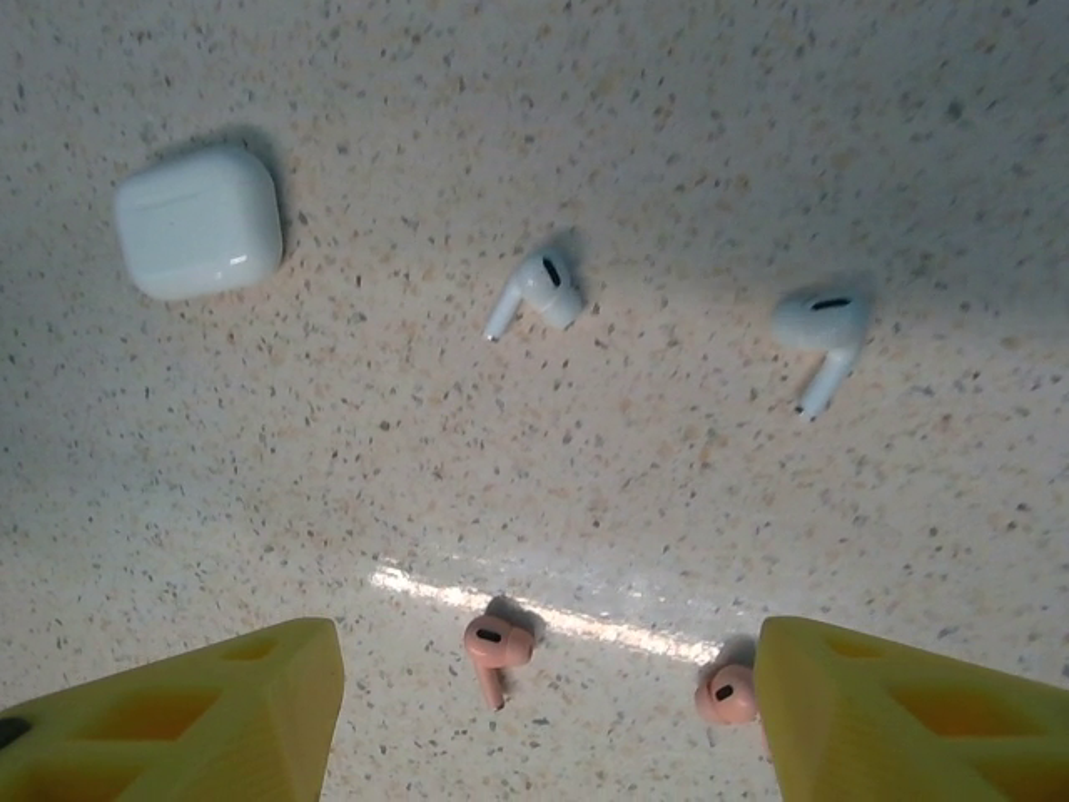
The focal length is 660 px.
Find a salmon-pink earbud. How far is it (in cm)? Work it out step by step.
Pixel: (725, 700)
Edges: (722, 669), (728, 722)
Apparent size = sqrt((728 - 722)^2 + (722 - 669)^2) = 53 px
True size ≈ 1.4 cm
Depth = focal length * true size / apparent size = 660 * 1.4 / 53 = 17.4 cm
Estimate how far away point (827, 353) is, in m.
0.169
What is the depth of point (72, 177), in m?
0.246
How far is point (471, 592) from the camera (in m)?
0.216
